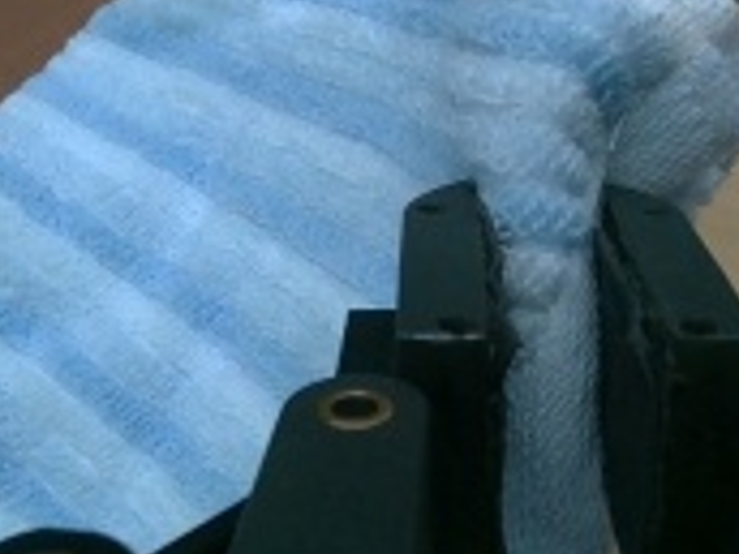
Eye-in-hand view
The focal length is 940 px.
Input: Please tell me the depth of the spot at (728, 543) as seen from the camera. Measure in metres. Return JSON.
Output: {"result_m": 0.077}
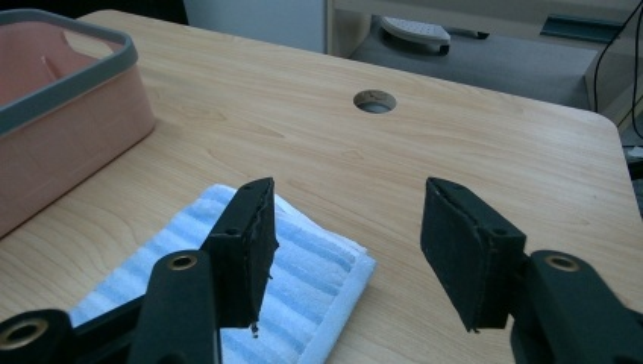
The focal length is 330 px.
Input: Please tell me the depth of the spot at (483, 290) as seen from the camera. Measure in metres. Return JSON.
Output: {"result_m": 0.071}
